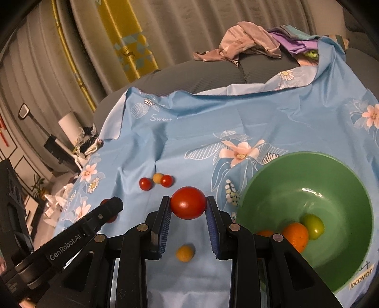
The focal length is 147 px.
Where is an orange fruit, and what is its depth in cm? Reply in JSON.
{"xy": [296, 236], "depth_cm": 12.7}
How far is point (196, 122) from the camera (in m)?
0.492
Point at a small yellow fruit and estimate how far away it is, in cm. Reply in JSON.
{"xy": [184, 253], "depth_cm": 18.6}
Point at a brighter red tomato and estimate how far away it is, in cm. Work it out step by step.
Position in the image: (188, 205)
Opposite edges: (170, 203), (206, 203)
Apparent size = 206 - 170 = 36 px
Actual size ~ 2.7 cm
Depth = focal length * actual size / apparent size = 147 * 2.7 / 36 = 11.0 cm
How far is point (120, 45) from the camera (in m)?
0.670
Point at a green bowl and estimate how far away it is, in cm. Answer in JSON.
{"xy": [279, 171], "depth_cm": 18.9}
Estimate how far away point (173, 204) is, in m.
0.107
